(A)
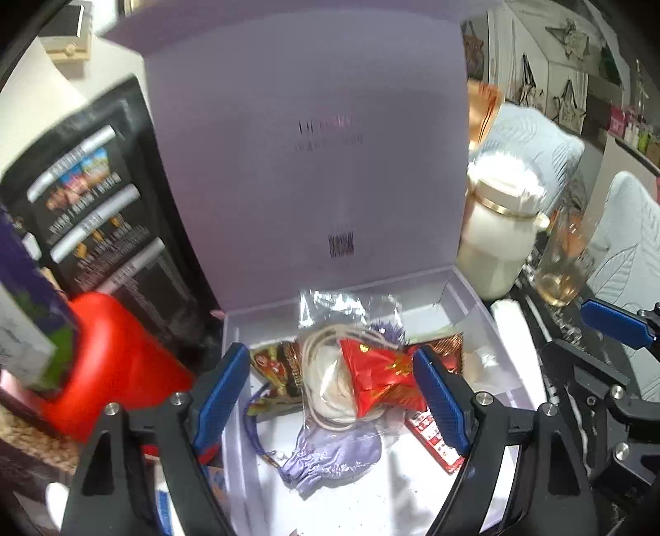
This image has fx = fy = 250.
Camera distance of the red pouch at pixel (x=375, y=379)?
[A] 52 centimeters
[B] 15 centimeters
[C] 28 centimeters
[B]

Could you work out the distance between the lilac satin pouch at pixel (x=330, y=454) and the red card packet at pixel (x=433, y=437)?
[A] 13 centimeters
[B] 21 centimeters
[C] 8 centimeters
[C]

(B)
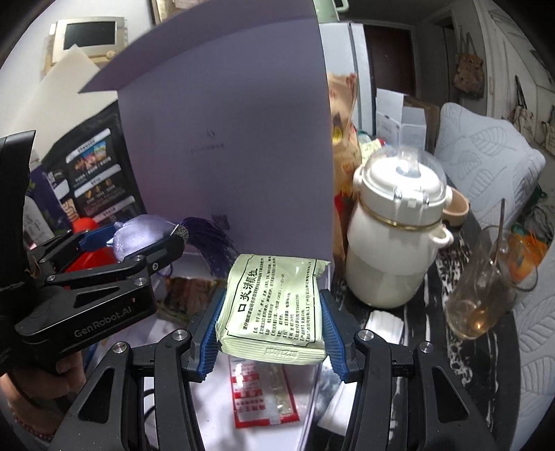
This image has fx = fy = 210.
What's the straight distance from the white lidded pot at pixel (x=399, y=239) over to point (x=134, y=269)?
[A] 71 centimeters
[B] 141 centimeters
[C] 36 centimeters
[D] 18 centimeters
[D]

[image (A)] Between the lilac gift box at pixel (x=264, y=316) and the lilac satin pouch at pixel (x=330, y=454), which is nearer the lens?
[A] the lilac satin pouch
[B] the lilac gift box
[A]

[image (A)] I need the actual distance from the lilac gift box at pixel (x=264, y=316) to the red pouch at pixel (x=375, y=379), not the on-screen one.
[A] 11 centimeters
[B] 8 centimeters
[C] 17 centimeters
[A]

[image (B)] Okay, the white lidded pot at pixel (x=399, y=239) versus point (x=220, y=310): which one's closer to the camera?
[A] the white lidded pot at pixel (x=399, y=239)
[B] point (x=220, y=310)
[B]

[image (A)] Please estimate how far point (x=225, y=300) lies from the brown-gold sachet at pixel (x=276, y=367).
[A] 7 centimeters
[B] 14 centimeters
[A]

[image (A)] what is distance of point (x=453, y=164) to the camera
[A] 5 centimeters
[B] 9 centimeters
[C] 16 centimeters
[C]

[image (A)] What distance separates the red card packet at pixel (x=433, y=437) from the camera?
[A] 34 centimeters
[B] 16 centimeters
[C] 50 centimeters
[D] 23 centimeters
[B]

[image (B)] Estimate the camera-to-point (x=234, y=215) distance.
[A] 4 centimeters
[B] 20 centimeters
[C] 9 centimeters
[B]

